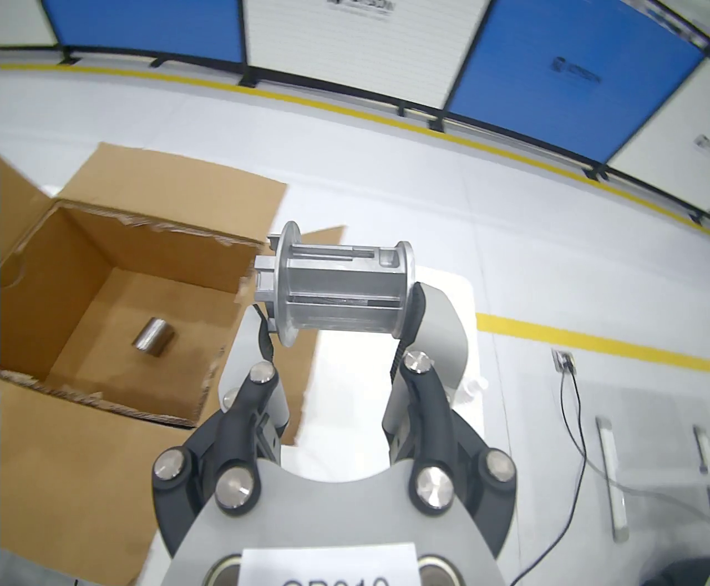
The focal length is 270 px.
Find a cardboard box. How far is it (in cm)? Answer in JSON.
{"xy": [144, 235], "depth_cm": 37.4}
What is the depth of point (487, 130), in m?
2.095
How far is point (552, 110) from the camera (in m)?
1.879
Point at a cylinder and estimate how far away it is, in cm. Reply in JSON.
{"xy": [158, 332], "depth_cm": 40.5}
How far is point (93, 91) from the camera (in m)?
1.630
